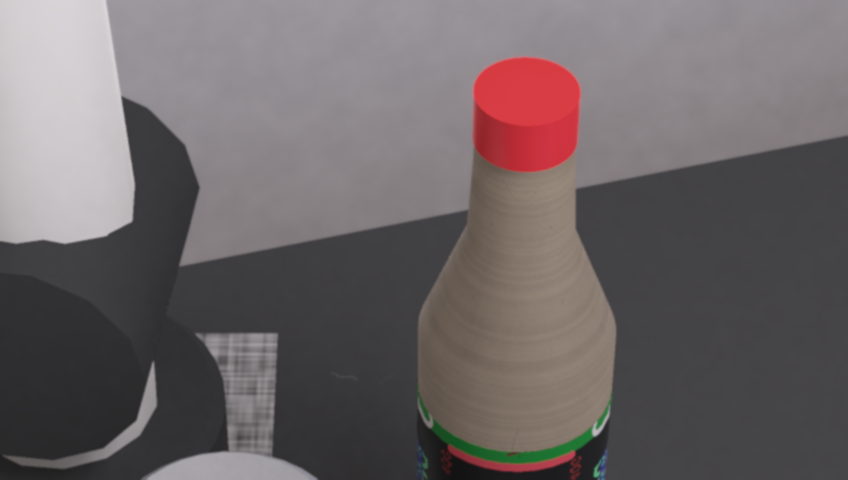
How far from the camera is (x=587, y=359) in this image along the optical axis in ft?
2.56

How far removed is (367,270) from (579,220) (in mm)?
88

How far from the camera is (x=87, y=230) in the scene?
0.83m

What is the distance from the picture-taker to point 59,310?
0.82 metres

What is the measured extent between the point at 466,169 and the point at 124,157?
0.65 m

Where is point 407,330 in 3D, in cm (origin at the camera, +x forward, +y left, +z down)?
(99.4, 0.6, 3.4)

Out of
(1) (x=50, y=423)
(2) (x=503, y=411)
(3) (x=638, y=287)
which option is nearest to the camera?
(2) (x=503, y=411)

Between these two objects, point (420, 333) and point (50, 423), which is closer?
point (420, 333)

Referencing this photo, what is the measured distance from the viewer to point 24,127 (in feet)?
2.60

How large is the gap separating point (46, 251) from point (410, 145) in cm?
64.1

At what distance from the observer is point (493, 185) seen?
745 millimetres

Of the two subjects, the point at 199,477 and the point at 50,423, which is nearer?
the point at 199,477

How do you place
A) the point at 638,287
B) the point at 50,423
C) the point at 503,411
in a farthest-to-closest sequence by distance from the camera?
the point at 638,287 → the point at 50,423 → the point at 503,411

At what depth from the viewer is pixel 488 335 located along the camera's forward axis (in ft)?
2.53

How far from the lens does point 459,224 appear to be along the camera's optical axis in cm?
103.7

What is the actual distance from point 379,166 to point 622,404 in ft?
1.67

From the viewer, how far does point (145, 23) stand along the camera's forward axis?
1.34m

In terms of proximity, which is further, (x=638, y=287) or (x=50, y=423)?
(x=638, y=287)

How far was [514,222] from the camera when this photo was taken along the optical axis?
29.53 inches

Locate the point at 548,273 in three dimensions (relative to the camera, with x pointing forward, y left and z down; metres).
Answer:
(0.764, -0.036, 0.010)

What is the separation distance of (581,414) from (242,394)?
0.21 meters

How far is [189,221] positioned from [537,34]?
559mm

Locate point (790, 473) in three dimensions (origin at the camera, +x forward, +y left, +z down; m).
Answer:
(0.942, -0.131, 0.083)
